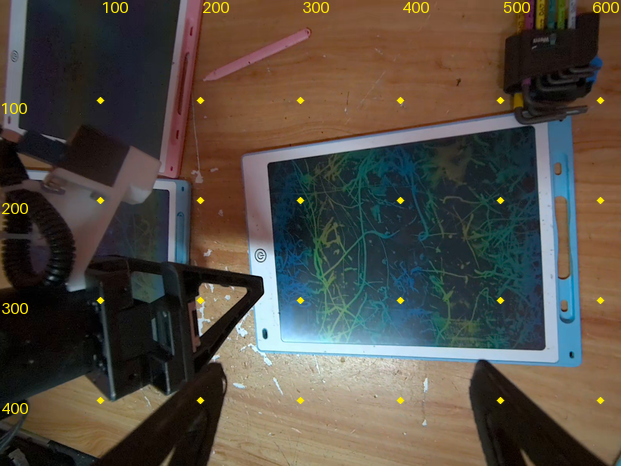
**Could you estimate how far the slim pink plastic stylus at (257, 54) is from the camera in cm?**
Its depth is about 25.8 centimeters.

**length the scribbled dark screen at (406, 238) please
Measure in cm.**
Around 23.1 centimeters, longest side.

